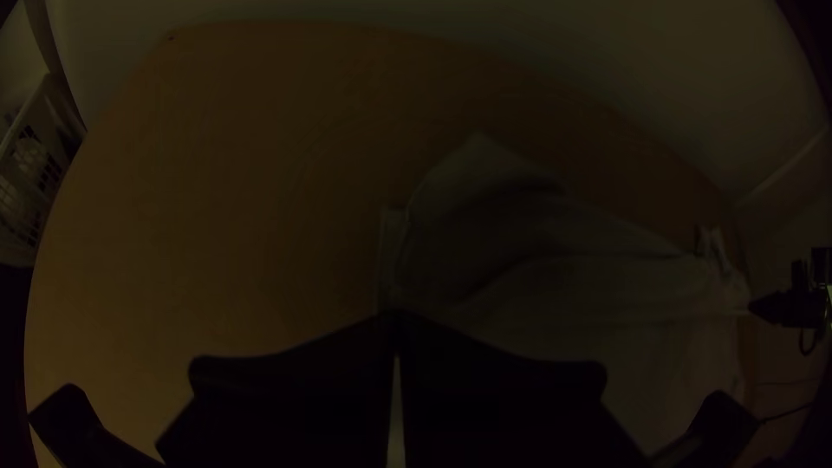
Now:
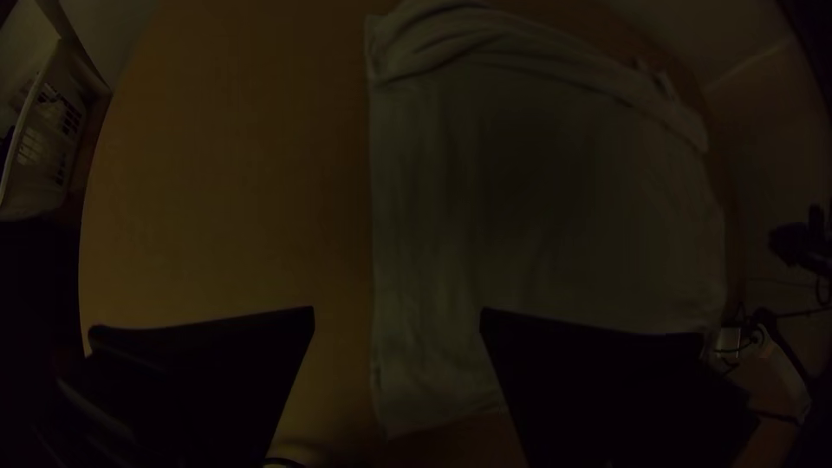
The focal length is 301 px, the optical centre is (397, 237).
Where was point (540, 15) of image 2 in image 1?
[615, 177]
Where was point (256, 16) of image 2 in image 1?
[207, 167]
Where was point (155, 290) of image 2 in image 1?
out of view
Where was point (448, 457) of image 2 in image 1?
out of view
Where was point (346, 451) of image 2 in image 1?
out of view
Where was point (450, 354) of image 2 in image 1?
out of view
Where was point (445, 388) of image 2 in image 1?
out of view
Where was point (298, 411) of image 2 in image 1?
out of view
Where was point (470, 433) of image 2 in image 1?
out of view
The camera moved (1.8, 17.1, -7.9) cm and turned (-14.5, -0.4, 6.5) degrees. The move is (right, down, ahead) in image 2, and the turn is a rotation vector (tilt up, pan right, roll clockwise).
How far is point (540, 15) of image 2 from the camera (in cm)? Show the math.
In image 1: (615, 177)
Lens distortion: too large to triangulate
Depth ≈ 30.9 cm
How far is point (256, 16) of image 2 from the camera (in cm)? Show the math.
In image 1: (207, 167)
Lens distortion: too large to triangulate
Depth ≈ 23.9 cm
